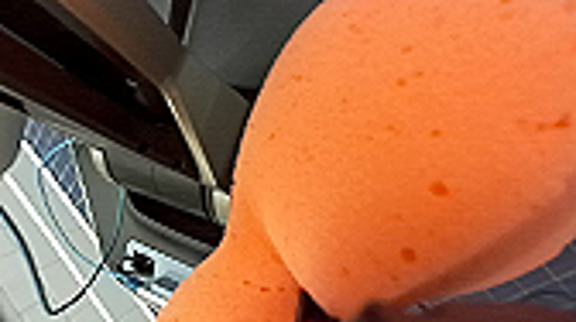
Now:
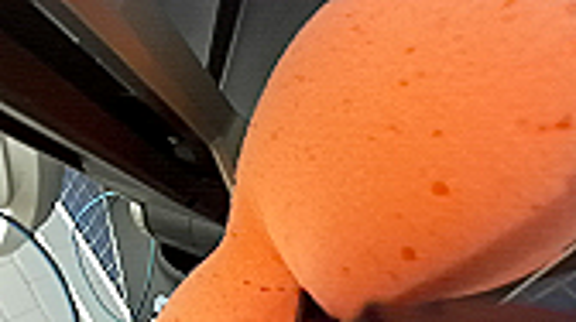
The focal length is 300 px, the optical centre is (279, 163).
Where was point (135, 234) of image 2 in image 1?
[102, 183]
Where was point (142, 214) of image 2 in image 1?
[103, 160]
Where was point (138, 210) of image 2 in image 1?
[100, 157]
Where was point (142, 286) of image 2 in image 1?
[111, 233]
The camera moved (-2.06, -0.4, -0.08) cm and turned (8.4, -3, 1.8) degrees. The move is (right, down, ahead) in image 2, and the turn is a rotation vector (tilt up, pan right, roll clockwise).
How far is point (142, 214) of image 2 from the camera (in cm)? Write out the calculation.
Match in image 1: (103, 160)
Lens distortion: small
With the camera's turn undone = (103, 160) rotated by (-8.4, 3, -1.8) degrees = (122, 209)
Parallax in x = 122 - 142 = -20 px
Pixels from centre = 122 - 279 = -157 px
Depth = (focal length * move right - pixels from centre * move ahead) / parallax = (300 * (-2.06) - (-157) * (-0.08)) / (-20) = (-618 - 12.56) / (-20) = -630.56 / (-20) = 31.5 cm
